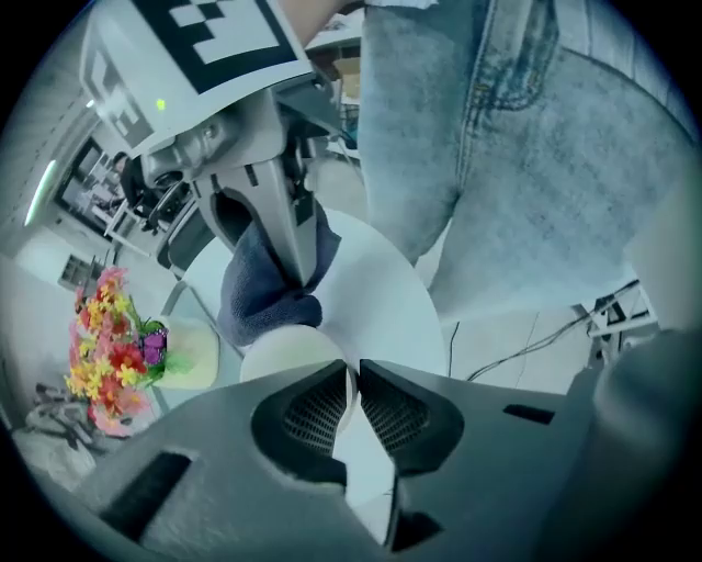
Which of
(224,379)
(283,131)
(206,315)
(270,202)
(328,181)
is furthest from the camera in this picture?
(328,181)

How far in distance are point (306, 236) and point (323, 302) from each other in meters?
0.111

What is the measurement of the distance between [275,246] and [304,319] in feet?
0.181

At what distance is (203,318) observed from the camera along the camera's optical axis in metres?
0.206

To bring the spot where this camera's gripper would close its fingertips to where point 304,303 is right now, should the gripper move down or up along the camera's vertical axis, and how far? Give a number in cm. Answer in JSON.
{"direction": "up", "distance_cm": 3.6}

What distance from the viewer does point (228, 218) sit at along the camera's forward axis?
0.103 metres

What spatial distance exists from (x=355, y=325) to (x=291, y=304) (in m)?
0.095

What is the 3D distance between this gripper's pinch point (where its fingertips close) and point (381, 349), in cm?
6.9

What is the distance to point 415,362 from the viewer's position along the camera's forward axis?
0.159 metres

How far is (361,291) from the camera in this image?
197mm

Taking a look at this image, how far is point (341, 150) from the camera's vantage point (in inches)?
47.44

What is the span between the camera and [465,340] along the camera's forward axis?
0.730m

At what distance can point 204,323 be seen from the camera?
0.617 feet

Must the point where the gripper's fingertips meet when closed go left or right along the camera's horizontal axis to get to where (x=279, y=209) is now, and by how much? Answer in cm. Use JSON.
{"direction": "left", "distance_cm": 4.4}

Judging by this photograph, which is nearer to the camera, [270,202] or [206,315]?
[270,202]

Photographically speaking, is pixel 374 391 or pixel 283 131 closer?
pixel 283 131

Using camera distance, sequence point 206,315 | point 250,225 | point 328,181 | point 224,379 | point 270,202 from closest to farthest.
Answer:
1. point 270,202
2. point 250,225
3. point 224,379
4. point 206,315
5. point 328,181

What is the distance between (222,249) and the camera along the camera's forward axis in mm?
258

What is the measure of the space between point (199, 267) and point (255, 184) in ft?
1.012

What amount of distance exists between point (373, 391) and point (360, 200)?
1269 mm

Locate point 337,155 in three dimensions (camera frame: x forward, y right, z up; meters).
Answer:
(1.381, -0.133, 1.207)

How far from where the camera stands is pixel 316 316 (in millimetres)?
125

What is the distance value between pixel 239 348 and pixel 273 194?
21.2cm

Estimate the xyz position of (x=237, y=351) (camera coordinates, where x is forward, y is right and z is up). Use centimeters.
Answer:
(18.4, -15.0, -9.5)

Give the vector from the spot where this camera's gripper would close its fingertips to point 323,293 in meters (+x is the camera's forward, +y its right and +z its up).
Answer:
(0.093, -0.043, 0.036)

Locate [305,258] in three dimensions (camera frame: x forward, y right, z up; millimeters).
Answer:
(110, -31, 15)
